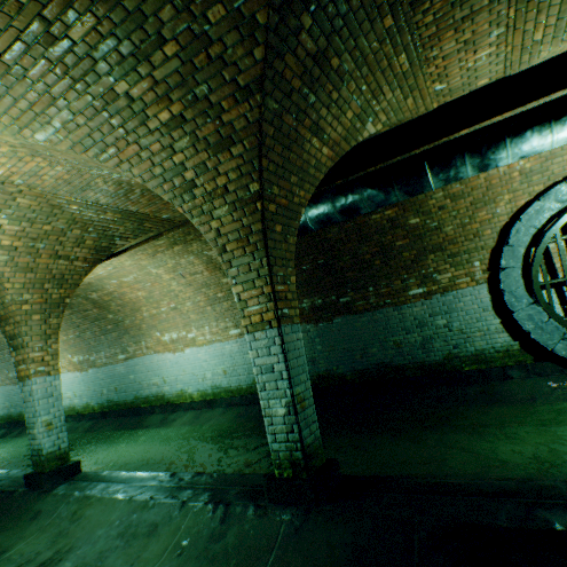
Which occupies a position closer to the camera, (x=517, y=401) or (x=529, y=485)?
(x=529, y=485)

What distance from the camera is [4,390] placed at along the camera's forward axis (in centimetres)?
1669

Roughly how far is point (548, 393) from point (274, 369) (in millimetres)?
5370

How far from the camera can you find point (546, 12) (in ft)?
12.3

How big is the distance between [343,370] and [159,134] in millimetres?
6740

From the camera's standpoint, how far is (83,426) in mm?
13023

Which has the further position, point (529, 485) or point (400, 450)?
point (400, 450)

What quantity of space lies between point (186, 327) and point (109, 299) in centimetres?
280

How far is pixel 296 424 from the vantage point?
3730mm

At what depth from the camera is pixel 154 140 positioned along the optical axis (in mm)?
3682

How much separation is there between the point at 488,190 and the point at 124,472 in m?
8.10

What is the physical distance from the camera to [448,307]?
300 inches

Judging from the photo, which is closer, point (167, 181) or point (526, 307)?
point (167, 181)

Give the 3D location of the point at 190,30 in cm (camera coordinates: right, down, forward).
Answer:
(-71, -192, 290)

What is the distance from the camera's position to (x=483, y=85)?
4937mm

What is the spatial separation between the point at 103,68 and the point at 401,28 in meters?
2.75

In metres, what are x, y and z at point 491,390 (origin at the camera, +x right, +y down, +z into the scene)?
(3.95, 2.04, 6.85)

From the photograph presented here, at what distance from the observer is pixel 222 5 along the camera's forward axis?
2754mm

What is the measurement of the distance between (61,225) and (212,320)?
525 centimetres

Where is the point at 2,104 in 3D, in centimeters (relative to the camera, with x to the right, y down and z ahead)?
(-260, -164, 349)

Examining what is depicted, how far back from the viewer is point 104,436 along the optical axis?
11.2 m

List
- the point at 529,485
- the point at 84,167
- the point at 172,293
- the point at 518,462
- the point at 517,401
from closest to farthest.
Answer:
the point at 529,485 → the point at 518,462 → the point at 84,167 → the point at 517,401 → the point at 172,293

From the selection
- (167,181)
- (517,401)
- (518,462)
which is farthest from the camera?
(517,401)
